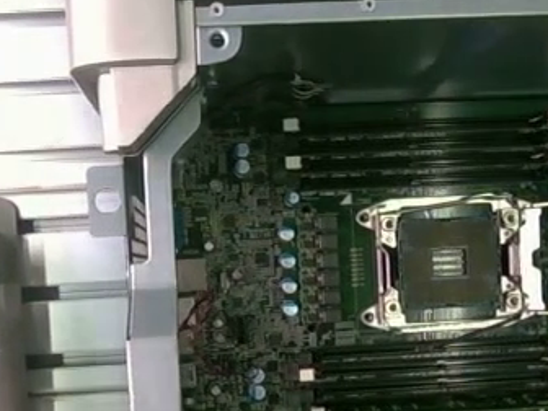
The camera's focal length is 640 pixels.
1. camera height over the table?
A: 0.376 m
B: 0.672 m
A: 0.376 m
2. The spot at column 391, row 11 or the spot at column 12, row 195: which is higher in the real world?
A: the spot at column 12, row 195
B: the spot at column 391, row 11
B: the spot at column 391, row 11
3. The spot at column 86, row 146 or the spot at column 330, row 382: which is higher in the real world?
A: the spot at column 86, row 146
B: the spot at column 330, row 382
B: the spot at column 330, row 382
